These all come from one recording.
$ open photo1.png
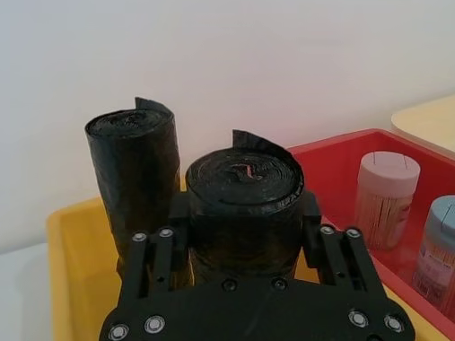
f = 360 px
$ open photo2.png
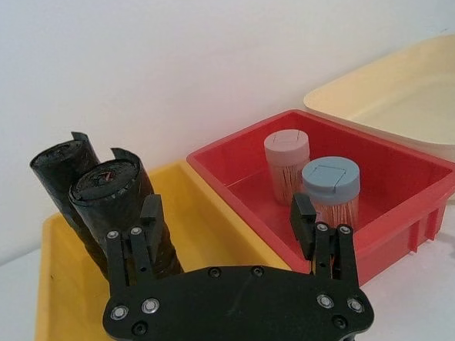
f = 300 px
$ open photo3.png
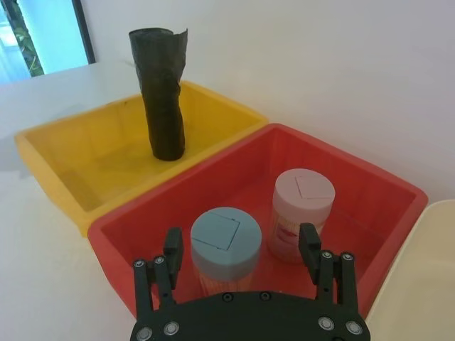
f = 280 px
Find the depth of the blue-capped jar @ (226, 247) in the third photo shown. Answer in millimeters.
Its depth is about 179 millimeters.
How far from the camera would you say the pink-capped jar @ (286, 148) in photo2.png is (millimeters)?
Roughly 322 millimeters.
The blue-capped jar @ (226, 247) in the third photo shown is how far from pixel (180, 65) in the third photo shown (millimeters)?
Somewhere around 220 millimeters.
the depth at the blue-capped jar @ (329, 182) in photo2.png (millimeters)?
Maybe 258 millimeters.
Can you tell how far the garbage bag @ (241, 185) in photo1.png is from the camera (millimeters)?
Its depth is about 153 millimeters.
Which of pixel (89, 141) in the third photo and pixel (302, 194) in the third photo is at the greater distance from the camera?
Pixel (89, 141) in the third photo is more distant.
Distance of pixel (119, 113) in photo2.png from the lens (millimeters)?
It's 402 millimeters away.
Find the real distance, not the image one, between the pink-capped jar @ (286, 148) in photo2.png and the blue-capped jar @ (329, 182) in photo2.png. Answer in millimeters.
The distance is about 76 millimeters.
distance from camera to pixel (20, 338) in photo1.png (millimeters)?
Around 271 millimeters.
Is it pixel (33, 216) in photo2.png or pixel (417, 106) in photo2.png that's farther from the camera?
It would be pixel (417, 106) in photo2.png.
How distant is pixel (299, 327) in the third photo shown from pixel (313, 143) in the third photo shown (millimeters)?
Roughly 225 millimeters in a straight line.
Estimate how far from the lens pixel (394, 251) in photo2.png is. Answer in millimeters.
About 270 millimeters.
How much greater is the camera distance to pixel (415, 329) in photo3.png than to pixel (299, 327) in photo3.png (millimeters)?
Just about 118 millimeters.
